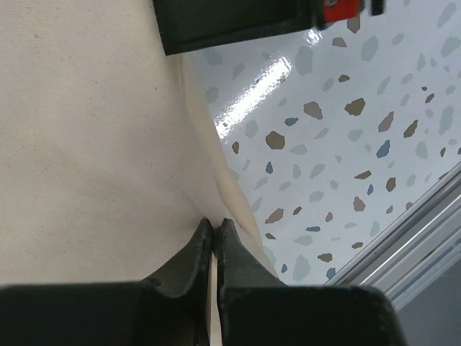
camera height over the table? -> 21.8 centimeters.
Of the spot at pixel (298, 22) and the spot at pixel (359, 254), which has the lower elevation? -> The spot at pixel (359, 254).
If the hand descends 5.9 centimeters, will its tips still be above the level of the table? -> Yes.
